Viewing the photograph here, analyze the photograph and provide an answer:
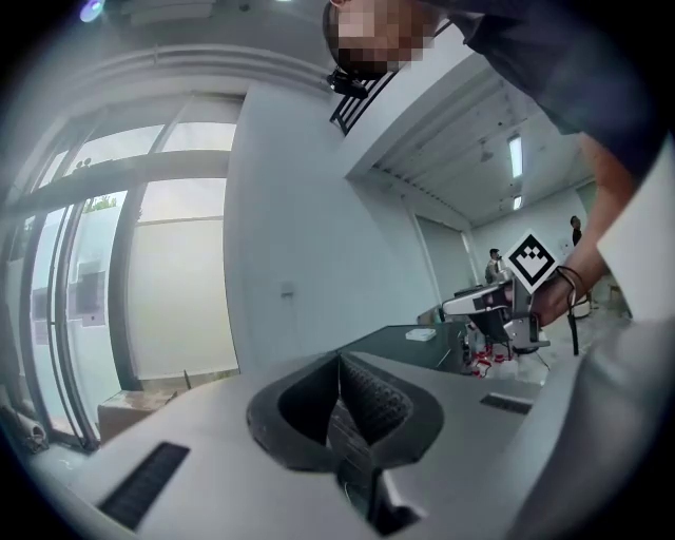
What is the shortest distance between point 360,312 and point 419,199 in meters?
2.411

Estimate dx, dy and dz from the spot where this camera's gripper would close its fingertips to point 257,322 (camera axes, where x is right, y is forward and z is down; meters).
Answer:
(-0.491, 0.787, 0.261)

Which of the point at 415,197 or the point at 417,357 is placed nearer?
the point at 417,357

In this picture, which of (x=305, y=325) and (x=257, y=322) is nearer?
(x=257, y=322)

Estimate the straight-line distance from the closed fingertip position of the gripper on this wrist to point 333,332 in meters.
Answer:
1.104

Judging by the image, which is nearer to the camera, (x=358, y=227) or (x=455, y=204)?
(x=358, y=227)

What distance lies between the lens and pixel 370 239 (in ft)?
5.335

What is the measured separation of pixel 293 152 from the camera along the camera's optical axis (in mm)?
1418

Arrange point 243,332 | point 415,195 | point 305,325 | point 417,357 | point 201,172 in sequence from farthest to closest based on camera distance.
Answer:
point 415,195 → point 201,172 → point 305,325 → point 243,332 → point 417,357

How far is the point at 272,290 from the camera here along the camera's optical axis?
1.000 metres

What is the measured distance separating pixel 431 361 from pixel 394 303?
1201 millimetres

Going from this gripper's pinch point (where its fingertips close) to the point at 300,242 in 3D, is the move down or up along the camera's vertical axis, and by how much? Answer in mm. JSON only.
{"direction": "up", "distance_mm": 278}

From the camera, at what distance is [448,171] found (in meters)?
2.082

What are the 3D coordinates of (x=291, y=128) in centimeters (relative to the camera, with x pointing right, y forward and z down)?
(-54.8, 151.7, -175.1)

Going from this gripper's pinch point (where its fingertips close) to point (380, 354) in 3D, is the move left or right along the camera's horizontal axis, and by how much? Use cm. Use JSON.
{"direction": "right", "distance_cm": 16.5}

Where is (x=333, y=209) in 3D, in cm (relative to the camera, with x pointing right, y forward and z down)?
(-2.6, 147.2, -59.6)

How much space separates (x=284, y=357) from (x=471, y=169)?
3.742 m

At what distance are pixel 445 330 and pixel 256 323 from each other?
3.348 feet

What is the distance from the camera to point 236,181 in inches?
40.76

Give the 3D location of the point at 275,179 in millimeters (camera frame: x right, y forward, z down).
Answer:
(-528, 1225, -796)

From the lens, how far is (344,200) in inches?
62.46

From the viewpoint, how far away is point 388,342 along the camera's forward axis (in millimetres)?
702

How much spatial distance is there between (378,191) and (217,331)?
7.725 feet

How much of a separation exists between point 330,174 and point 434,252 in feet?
7.781

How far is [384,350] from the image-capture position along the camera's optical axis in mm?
610

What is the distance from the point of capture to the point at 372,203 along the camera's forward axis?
6.051 feet

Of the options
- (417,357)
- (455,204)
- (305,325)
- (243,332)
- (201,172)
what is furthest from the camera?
(455,204)
